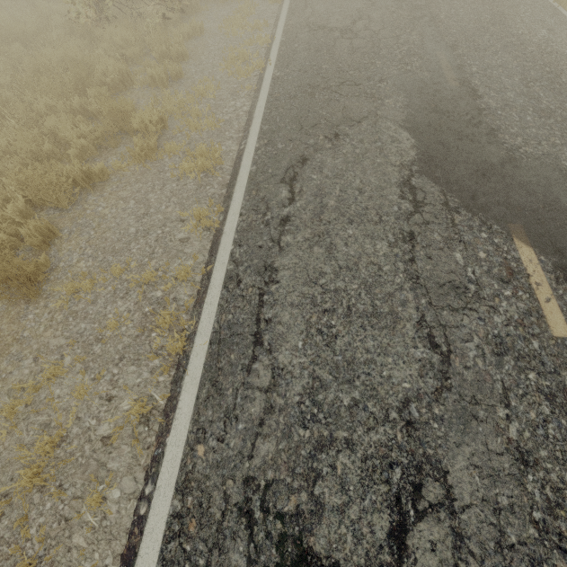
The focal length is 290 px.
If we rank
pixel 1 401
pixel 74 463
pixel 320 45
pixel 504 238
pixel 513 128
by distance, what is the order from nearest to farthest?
pixel 74 463
pixel 1 401
pixel 504 238
pixel 513 128
pixel 320 45

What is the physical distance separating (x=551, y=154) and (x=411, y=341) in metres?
3.96

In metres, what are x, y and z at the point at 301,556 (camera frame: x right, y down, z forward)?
(0.13, 2.01, 2.11)

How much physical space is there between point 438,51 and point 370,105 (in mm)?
2661

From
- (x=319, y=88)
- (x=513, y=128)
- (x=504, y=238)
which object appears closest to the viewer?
(x=504, y=238)

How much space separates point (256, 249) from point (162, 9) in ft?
30.2

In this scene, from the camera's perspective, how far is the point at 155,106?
19.2ft

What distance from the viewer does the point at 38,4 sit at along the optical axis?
864cm

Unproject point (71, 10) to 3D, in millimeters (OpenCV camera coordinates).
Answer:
(-5170, -6655, 7053)

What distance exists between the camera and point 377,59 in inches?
242

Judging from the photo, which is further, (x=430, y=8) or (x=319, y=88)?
(x=430, y=8)

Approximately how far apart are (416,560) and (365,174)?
422 centimetres

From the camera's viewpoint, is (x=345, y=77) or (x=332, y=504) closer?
(x=332, y=504)

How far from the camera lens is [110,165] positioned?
504 centimetres

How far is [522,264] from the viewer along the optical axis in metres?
3.28

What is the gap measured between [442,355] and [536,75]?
20.9ft

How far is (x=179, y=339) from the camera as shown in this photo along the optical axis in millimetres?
3115

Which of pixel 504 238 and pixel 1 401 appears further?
pixel 504 238

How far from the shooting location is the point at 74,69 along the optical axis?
5.94 metres

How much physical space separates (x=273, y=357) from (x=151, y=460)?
4.69 ft

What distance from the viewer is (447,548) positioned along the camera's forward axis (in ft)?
6.78

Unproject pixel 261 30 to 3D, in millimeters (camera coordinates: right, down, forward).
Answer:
(-576, -6775, 7715)

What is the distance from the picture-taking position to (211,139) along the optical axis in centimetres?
533
